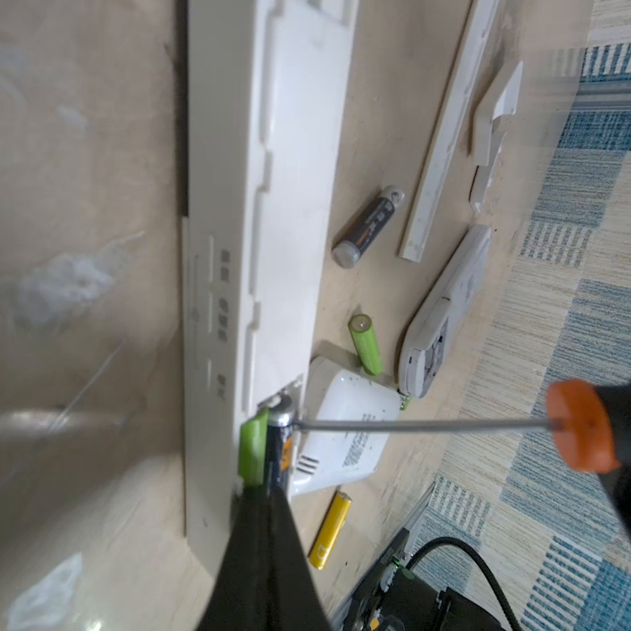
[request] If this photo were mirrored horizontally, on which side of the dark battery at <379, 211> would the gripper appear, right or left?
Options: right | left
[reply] right
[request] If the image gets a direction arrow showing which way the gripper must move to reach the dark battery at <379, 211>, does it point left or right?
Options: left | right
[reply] right
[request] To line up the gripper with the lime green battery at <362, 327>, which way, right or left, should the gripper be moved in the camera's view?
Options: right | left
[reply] right
